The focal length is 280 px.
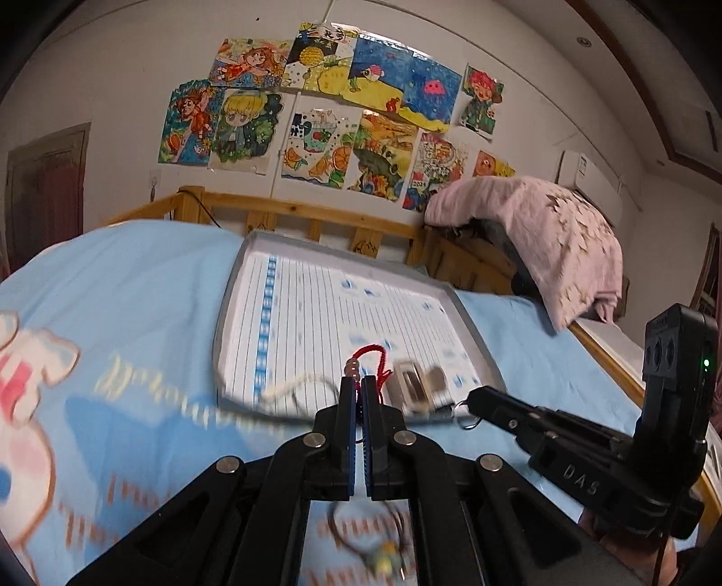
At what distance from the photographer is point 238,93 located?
766 mm

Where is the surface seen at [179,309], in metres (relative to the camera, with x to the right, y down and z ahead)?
(-0.181, -0.004, 0.241)

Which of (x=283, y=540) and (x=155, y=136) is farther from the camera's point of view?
(x=155, y=136)

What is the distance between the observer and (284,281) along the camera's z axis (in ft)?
1.144

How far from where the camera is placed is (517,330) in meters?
0.492

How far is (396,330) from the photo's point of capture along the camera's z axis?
0.379 metres

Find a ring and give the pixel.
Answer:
[465, 413]

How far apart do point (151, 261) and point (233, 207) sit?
831mm

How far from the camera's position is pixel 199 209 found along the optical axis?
91.3 cm

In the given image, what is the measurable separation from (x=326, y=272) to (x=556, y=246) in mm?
577

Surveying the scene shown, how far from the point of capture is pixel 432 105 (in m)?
0.944

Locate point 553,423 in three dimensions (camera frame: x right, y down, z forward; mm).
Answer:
(136, 76, 147)

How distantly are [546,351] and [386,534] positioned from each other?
46.1cm

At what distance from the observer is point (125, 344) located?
0.586 feet

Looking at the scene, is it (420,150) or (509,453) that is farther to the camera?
(420,150)

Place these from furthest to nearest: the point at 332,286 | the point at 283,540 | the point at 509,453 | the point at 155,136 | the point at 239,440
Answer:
1. the point at 155,136
2. the point at 332,286
3. the point at 509,453
4. the point at 239,440
5. the point at 283,540

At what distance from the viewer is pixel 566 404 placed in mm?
329

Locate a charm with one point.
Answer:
[384, 555]

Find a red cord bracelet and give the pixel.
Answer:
(368, 356)

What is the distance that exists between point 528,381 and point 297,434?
36.5 cm
